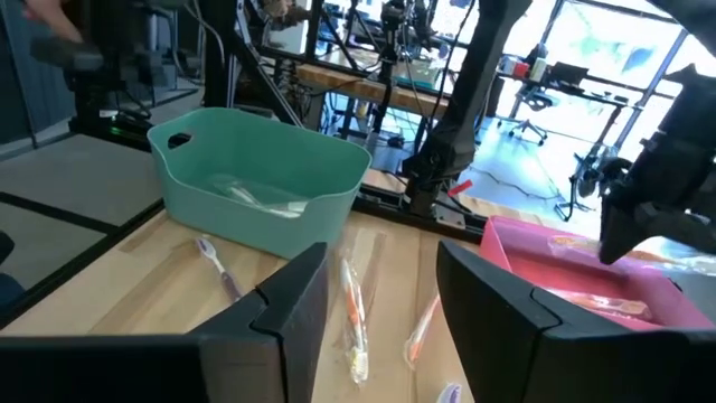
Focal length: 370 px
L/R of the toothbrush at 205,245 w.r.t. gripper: Left
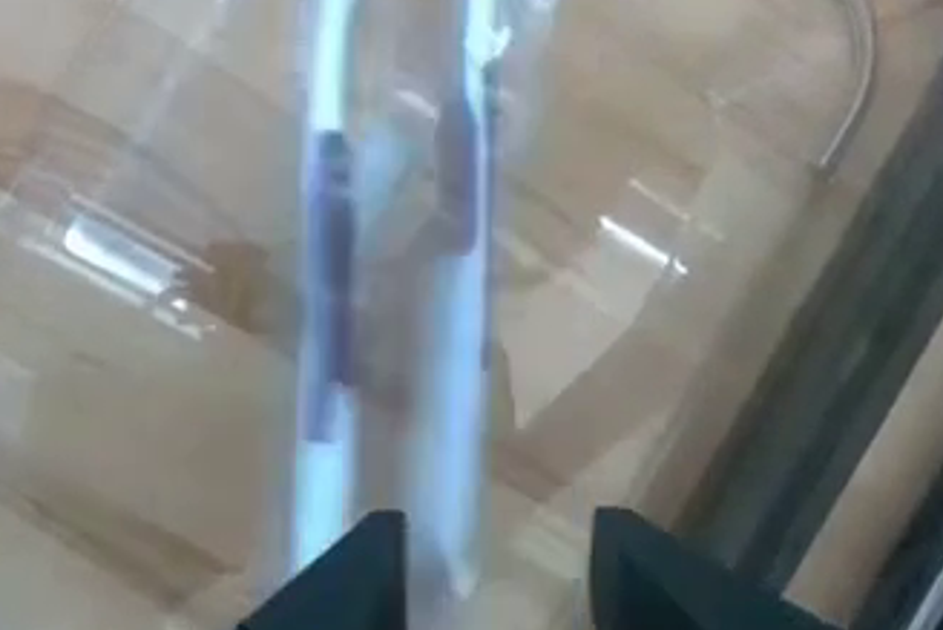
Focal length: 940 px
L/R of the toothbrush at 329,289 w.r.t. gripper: Left
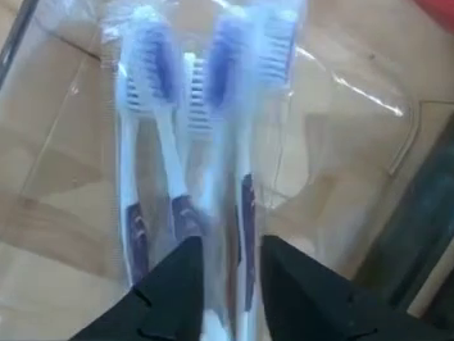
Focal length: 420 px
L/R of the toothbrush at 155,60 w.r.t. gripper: Left
